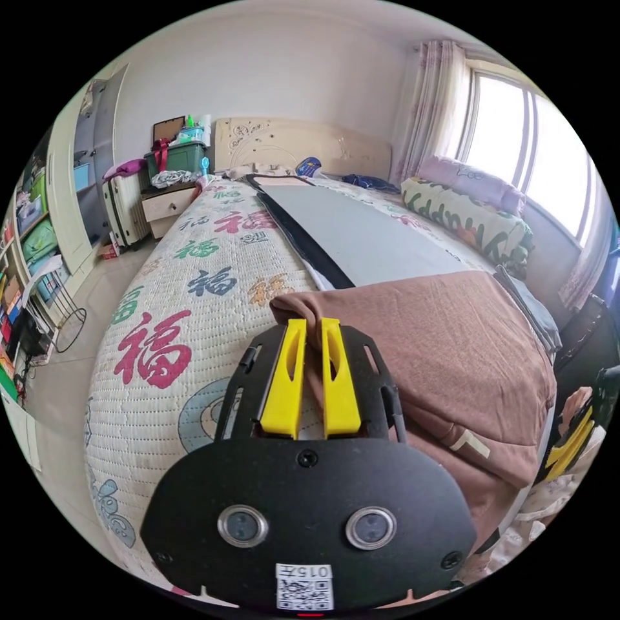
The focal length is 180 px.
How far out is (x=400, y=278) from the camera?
29.9 centimetres

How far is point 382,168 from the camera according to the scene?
63.65 inches

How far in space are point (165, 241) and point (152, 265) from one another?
5.34 inches

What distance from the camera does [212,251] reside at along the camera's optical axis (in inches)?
12.63

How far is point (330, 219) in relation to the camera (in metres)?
0.471

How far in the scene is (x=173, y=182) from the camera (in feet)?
2.804

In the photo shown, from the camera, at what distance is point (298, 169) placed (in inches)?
54.77

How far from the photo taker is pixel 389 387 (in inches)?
2.90

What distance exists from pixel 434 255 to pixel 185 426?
608 mm

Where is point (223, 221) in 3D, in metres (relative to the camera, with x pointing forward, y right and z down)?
(0.447, -0.259, -0.275)

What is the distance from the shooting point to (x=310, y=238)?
14.23 inches

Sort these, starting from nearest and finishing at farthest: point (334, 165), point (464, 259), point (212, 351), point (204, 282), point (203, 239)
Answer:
point (212, 351) < point (204, 282) < point (203, 239) < point (464, 259) < point (334, 165)

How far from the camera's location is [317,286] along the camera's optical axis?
0.848 ft

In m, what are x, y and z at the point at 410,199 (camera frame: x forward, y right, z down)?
(1.017, 0.693, -0.827)

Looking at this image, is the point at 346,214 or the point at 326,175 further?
the point at 326,175

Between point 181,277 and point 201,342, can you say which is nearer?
point 201,342

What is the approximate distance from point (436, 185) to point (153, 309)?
1525 mm

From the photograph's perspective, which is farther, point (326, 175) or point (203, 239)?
point (326, 175)

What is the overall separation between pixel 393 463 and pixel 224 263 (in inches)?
13.35

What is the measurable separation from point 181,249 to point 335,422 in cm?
44.4

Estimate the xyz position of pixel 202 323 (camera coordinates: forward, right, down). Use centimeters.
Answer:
(20.0, -13.6, 0.8)

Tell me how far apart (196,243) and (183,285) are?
167 millimetres

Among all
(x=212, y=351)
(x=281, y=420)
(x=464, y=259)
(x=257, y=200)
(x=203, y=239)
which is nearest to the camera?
(x=281, y=420)
